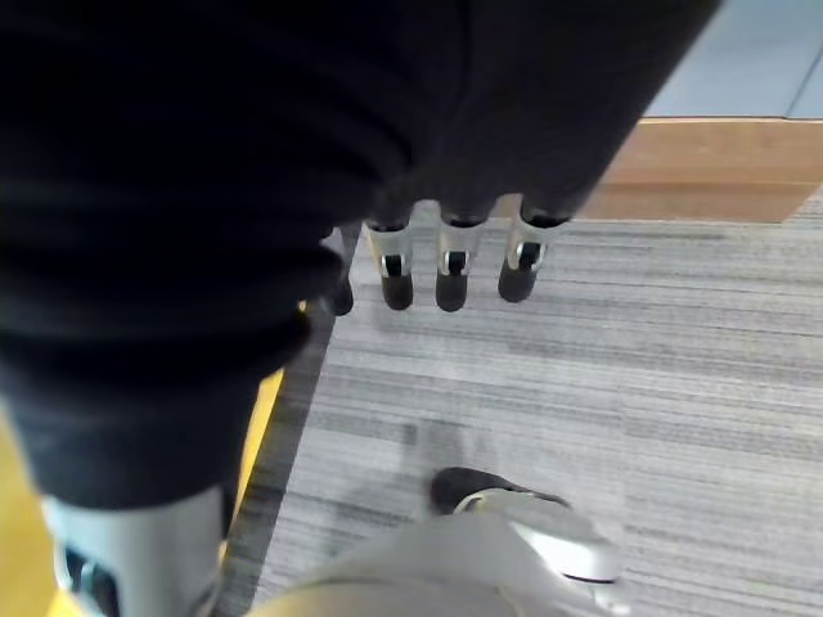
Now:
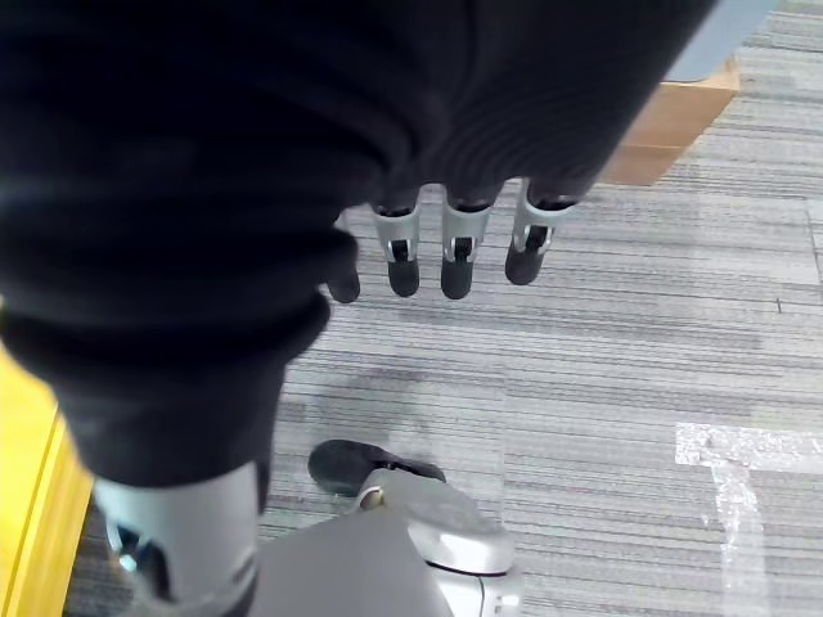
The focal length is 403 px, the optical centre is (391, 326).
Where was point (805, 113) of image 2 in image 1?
out of view
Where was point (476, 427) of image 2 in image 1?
[592, 465]
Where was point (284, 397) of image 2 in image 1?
[395, 419]
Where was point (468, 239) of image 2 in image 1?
moved
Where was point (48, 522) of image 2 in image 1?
hidden
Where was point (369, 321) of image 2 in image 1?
[479, 353]
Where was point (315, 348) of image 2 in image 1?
[426, 376]
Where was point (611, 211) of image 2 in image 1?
[736, 248]
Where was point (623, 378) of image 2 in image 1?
[760, 424]
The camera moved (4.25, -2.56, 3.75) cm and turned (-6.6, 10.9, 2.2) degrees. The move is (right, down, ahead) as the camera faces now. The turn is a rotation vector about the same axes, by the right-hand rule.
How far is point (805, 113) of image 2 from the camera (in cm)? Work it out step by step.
In image 1: out of view, so can't triangulate
Depth ≈ 58.5 cm
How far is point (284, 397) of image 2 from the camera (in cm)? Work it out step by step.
In image 1: (395, 419)
Lens distortion: small
With the camera's turn undone = (395, 419) rotated by (6.6, -10.9, -2.2) degrees = (321, 373)
Parallax in x = 321 − 284 = 37 px
Pixels from centre = 321 − 391 = -70 px
Depth = (focal length × move right − pixels from centre × move ahead) ÷ parallax = (403 × 4.25 − (-70) × 3.75) ÷ 37 = (1712.75 − (-262.5)) ÷ 37 = 1975.25 ÷ 37 = 53.4 cm
